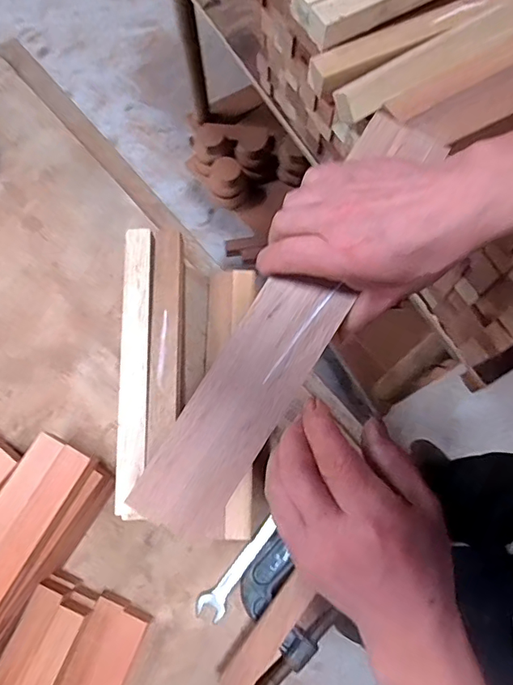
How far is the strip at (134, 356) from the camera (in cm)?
54.5
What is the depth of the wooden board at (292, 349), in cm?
33.7
